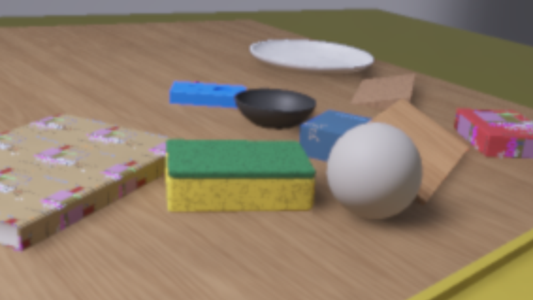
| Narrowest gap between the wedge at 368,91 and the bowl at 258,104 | 85 millimeters |
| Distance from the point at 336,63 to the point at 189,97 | 301 millimeters |
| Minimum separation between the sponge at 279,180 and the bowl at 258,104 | 104 millimeters |
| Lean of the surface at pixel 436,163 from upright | 64 deg |
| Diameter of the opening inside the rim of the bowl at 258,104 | 77 millimeters |
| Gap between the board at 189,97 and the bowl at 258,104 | 14 millimeters |
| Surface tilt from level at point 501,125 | 0 deg |
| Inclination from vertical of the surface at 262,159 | 90 deg |
